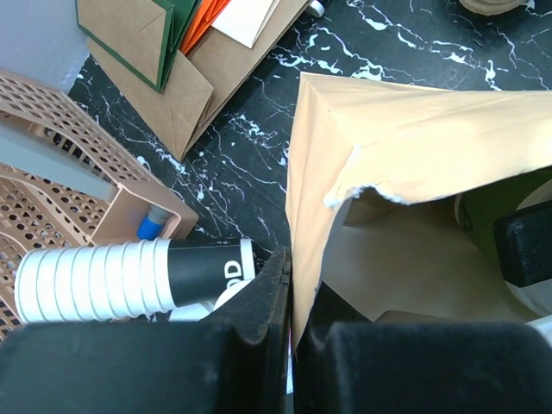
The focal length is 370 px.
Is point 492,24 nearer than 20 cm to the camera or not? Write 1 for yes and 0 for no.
0
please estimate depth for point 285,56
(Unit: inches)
18.5 in.
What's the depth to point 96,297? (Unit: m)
0.400 m.
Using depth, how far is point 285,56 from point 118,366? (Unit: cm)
48.4 cm.
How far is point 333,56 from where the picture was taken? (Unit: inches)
17.7 in.
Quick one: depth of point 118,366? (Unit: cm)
3.2 cm.
